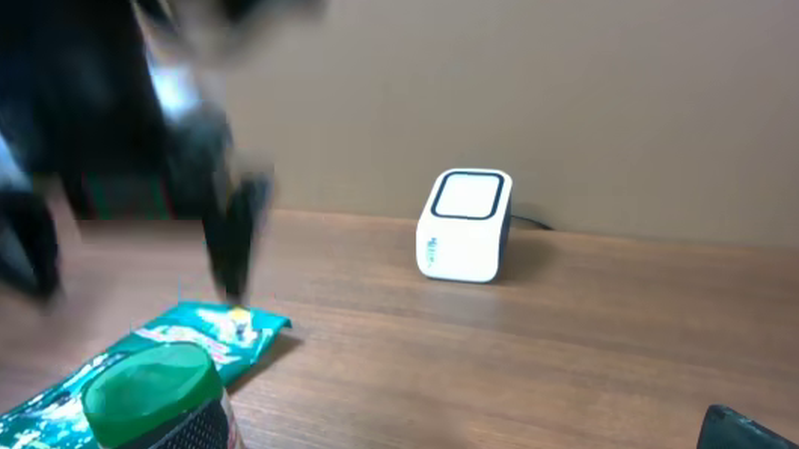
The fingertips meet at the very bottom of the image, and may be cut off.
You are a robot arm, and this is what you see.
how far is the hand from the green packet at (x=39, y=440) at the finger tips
About 0.372 metres
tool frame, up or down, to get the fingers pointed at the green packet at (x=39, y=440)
Down
